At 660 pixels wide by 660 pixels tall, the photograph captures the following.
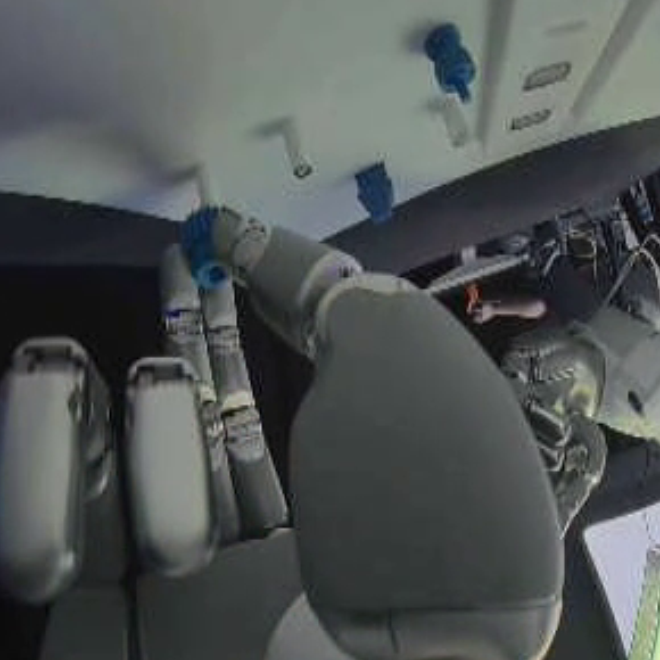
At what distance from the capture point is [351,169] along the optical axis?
0.169 metres

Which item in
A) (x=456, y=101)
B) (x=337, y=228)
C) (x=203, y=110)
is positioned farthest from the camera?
(x=337, y=228)

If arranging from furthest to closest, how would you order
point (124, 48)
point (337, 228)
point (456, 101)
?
point (337, 228), point (456, 101), point (124, 48)

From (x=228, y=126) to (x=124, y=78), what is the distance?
0.044 meters

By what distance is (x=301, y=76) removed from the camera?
93 mm

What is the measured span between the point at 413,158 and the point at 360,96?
7.3 centimetres

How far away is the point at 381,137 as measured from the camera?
14.6 centimetres

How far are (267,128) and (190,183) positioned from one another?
0.041 m

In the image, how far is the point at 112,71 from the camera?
0.194 ft

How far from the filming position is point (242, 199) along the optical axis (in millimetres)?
156

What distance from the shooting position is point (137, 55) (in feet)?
0.195

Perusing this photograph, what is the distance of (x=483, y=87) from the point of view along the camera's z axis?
11.8 cm

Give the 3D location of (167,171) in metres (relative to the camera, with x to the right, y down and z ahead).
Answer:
(-0.065, -0.054, 0.109)

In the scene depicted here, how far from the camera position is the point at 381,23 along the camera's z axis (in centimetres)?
8.0

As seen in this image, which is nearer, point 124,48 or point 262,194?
point 124,48

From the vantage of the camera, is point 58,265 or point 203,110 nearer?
point 203,110

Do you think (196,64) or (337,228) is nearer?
(196,64)

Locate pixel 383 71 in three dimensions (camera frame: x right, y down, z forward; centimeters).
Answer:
(2.2, -7.8, 10.1)

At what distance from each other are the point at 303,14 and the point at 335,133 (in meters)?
0.062

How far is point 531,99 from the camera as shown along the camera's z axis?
0.121 m

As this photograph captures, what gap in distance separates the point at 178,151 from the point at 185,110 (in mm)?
20

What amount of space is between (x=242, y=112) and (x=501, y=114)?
128 mm

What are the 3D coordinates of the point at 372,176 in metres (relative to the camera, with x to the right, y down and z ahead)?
(0.025, -0.071, 0.171)
